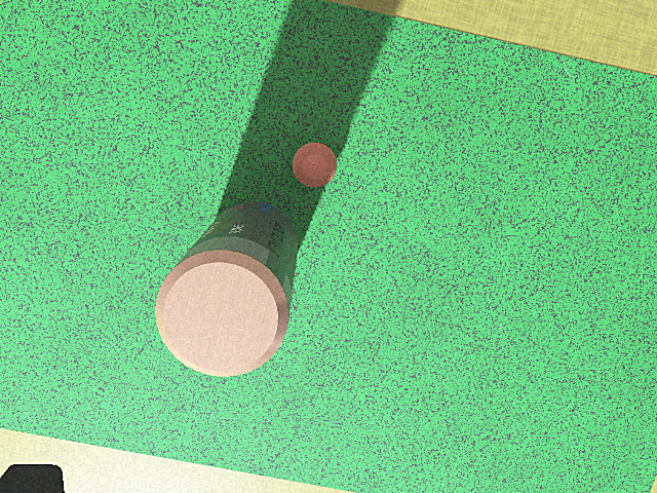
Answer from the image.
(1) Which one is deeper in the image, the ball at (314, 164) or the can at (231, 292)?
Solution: the ball
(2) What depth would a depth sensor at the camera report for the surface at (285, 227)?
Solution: 0.346 meters
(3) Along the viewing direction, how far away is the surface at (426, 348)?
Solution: 0.397 meters
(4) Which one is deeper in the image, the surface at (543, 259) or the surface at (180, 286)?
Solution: the surface at (543, 259)
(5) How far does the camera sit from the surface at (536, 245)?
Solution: 0.384 meters
